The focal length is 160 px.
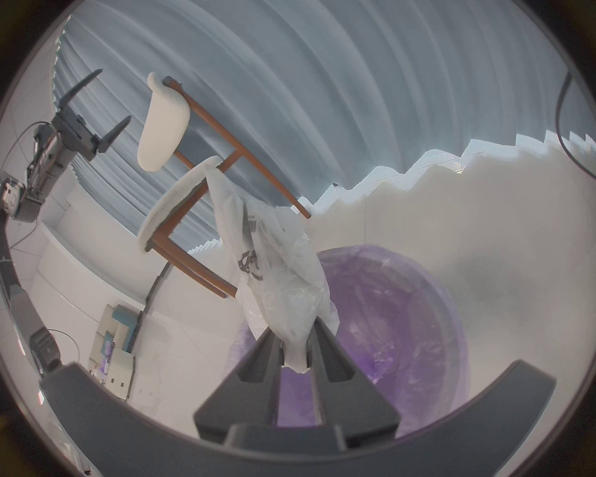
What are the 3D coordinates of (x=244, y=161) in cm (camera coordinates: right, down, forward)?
(-22.1, -32.3, 61.0)

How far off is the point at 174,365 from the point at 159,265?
302.4 cm

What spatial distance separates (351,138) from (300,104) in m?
0.204

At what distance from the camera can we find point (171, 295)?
1472 millimetres

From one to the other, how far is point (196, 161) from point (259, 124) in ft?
1.285

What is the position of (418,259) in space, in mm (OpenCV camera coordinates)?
(289, 49, 327)

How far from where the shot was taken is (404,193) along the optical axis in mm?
467

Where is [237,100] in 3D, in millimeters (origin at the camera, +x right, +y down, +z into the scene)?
(-194, -450, 404)

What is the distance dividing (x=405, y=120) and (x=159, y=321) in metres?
2.403

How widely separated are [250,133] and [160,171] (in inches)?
27.94

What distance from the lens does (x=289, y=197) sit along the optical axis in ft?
2.098

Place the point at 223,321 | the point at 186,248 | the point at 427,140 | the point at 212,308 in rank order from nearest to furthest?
the point at 427,140 < the point at 223,321 < the point at 212,308 < the point at 186,248

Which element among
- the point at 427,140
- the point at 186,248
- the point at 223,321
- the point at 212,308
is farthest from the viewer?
the point at 186,248

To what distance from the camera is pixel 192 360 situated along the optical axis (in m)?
0.592

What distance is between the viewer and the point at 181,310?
1037 millimetres

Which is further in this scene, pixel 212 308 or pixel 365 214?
pixel 212 308

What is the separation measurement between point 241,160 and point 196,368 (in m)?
0.954

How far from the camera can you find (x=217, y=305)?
0.748 m

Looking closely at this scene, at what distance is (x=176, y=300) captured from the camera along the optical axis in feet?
4.170

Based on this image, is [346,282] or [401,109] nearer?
[346,282]

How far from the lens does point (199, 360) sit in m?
0.564

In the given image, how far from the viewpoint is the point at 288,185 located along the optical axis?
0.665 meters

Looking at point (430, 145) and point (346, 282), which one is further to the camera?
point (430, 145)
